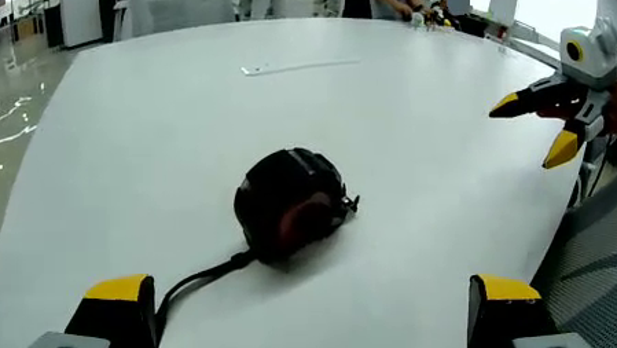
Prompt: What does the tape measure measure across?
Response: about 82 millimetres

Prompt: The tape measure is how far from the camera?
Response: about 193 millimetres

